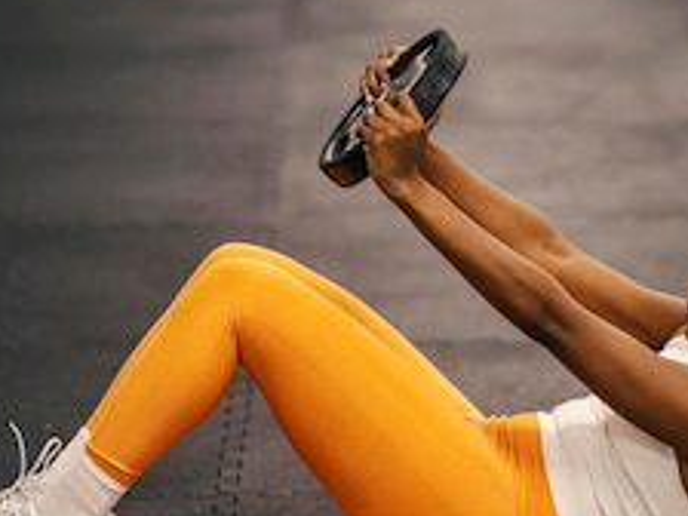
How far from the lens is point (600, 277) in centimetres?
401

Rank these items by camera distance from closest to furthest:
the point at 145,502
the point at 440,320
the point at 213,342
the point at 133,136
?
the point at 213,342
the point at 145,502
the point at 440,320
the point at 133,136

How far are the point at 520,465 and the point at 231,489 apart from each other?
0.78 metres

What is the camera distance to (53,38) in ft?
23.6

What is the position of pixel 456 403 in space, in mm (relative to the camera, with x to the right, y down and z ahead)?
(157, 204, 3864)

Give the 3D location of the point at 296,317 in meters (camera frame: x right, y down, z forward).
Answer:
(-0.07, 0.08, 3.78)

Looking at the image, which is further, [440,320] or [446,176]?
[440,320]

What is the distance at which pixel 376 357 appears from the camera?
12.4 ft

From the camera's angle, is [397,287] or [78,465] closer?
[78,465]

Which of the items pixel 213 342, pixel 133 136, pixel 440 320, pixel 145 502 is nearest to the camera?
pixel 213 342

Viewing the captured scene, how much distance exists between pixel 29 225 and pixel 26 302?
0.47m

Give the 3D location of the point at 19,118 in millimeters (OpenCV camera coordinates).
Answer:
(-768, -331, 6549)

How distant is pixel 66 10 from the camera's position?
7437 millimetres

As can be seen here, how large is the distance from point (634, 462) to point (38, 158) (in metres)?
2.69

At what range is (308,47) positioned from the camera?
23.3 ft

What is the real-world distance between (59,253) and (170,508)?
1287 mm

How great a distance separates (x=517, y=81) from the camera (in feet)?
22.3

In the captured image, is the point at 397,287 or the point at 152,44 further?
the point at 152,44

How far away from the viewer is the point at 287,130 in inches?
254

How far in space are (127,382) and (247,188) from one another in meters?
2.22

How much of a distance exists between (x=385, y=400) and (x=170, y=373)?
0.30 meters

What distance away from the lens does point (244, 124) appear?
648 centimetres

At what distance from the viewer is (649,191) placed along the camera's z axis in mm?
5956
